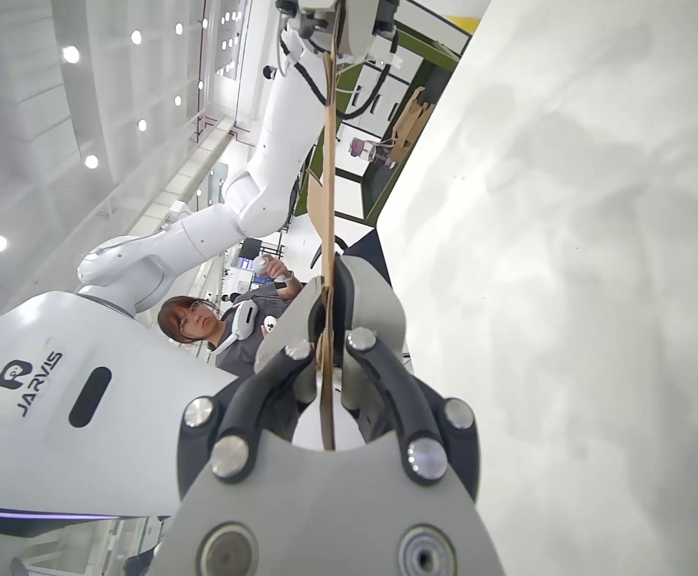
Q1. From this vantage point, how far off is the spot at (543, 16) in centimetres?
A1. 28.8

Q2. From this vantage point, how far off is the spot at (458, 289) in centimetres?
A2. 37.6

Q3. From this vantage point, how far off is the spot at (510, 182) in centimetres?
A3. 31.5

